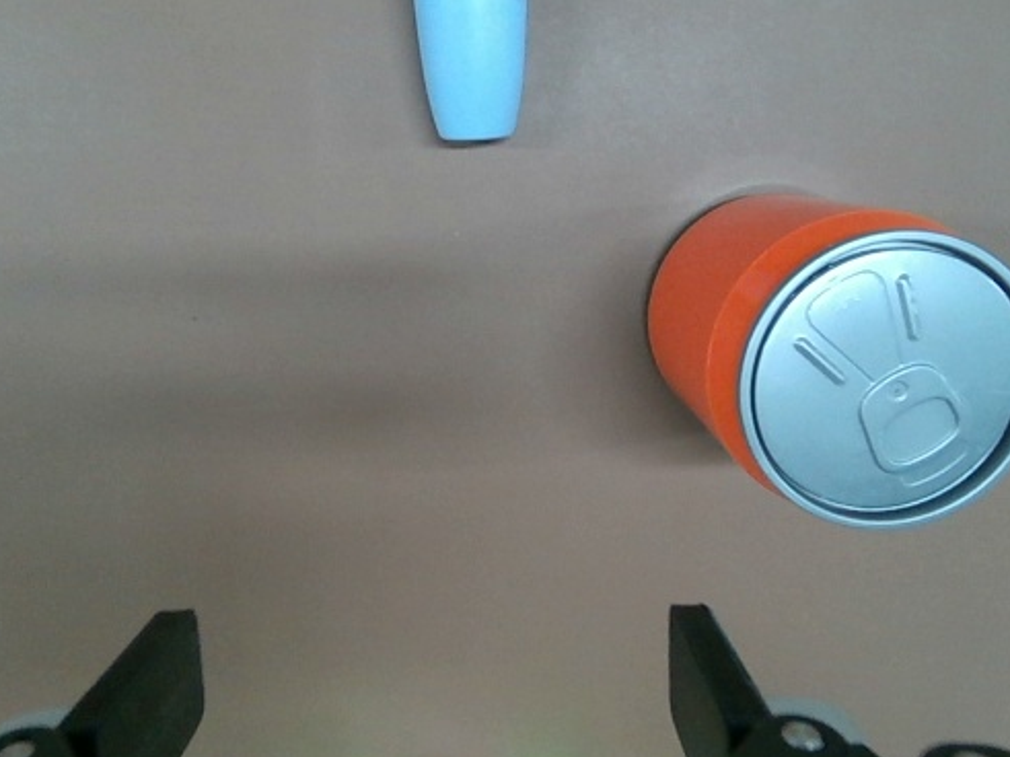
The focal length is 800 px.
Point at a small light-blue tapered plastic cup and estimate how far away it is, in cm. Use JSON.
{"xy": [472, 11], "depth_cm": 50.6}
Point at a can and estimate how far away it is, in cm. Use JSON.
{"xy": [850, 346], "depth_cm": 41.6}
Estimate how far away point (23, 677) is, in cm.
68.7
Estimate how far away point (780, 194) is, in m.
0.599
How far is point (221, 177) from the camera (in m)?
0.598
